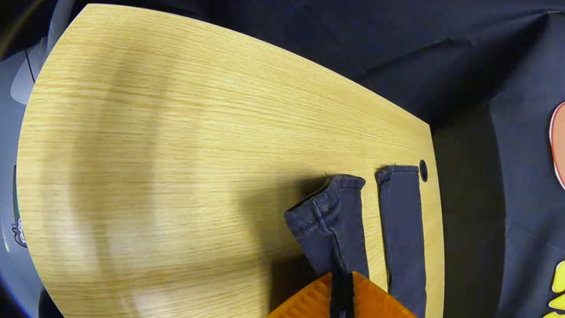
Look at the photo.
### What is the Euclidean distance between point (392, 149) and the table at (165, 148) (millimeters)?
Roughly 338 millimeters.

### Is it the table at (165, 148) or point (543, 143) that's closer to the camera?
The table at (165, 148).

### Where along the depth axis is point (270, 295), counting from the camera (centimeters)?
Roughly 17.1 centimeters.

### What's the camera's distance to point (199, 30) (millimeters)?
Roughly 171 millimeters.

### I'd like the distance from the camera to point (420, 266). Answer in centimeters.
Roughly 35.2 centimeters.

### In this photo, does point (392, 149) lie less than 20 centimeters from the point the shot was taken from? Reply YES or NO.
NO.

